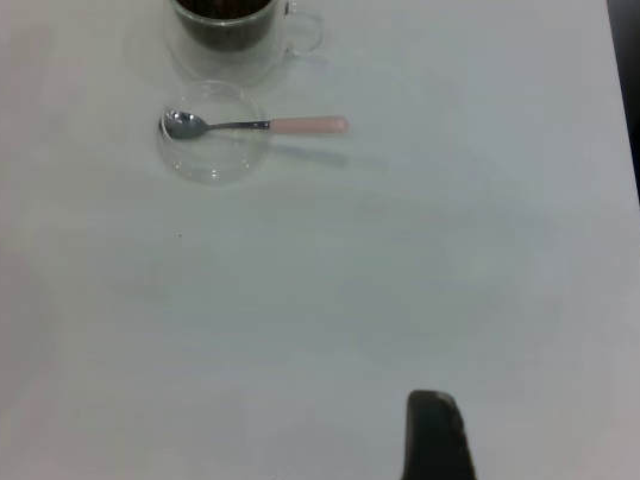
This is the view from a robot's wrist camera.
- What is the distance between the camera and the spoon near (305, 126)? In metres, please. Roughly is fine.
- 0.57 m
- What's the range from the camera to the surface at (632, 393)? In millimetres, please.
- 481 mm
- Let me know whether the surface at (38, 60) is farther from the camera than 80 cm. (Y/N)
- N
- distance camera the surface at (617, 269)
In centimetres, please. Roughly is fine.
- 53 cm
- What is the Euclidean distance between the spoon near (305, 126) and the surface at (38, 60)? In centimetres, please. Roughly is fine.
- 23 cm
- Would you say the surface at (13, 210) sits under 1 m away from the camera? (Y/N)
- Y
